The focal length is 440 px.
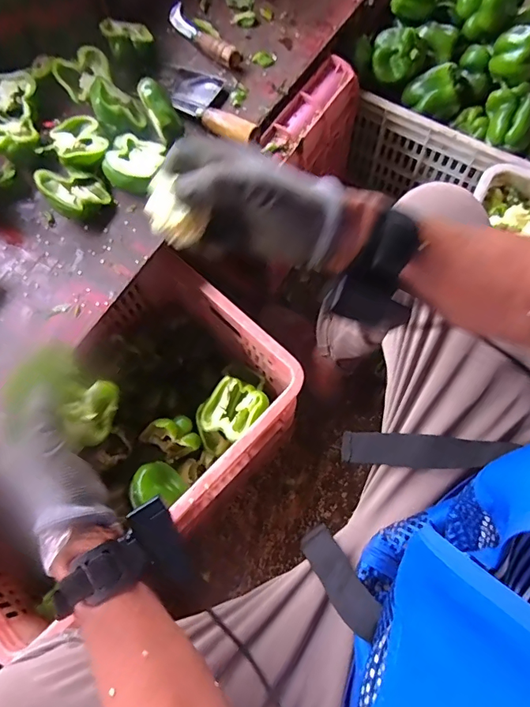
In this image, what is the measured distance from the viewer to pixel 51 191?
1.928 feet

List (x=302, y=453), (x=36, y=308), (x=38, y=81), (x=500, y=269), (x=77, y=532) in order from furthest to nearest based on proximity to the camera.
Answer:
(x=302, y=453)
(x=38, y=81)
(x=36, y=308)
(x=500, y=269)
(x=77, y=532)

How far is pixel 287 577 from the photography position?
402 millimetres

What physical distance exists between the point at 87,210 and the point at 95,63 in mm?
242

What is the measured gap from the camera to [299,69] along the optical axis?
0.71 meters

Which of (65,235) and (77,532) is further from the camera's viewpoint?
(65,235)

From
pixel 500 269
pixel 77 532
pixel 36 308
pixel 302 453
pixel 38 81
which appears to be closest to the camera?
pixel 77 532

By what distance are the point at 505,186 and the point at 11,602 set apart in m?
0.95

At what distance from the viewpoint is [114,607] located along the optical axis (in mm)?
293

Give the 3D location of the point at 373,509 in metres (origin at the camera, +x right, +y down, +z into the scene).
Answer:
(0.105, 0.152, 0.418)

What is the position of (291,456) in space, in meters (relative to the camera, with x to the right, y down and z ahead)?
(0.050, 0.202, 0.843)

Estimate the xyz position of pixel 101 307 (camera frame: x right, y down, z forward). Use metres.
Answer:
(-0.216, -0.059, 0.579)

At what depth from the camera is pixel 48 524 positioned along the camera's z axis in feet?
1.02

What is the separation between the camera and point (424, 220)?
34.6 centimetres

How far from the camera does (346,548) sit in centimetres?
40.8

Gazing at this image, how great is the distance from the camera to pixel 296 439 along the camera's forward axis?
853 millimetres

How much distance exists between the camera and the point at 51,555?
0.30 meters

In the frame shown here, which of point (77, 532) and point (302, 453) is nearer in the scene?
point (77, 532)

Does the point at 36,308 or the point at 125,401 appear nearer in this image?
the point at 36,308

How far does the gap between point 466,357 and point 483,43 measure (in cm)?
60.2

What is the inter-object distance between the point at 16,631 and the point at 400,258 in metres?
0.62

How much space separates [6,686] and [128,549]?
15.5 cm

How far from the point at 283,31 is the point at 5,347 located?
0.64 meters
